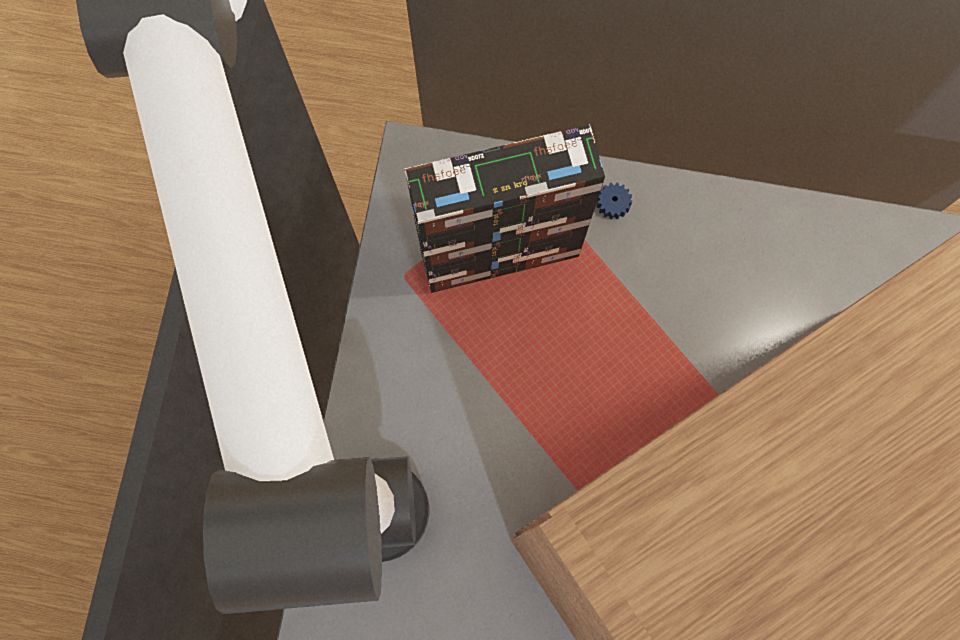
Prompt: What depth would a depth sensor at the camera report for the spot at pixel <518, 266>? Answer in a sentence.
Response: I'd say 4.1 feet.

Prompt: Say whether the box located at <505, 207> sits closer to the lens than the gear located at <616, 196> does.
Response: Yes.

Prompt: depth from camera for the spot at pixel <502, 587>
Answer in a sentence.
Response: It's 3.9 feet away.

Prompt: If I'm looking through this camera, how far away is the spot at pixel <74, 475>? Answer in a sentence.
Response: It's about 6.3 feet away.

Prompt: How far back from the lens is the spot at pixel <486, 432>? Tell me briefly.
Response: Maybe 4.0 feet.

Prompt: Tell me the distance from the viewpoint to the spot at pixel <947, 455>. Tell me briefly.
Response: 2.0 feet.

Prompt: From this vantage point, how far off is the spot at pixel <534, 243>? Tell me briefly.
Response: 3.8 feet.

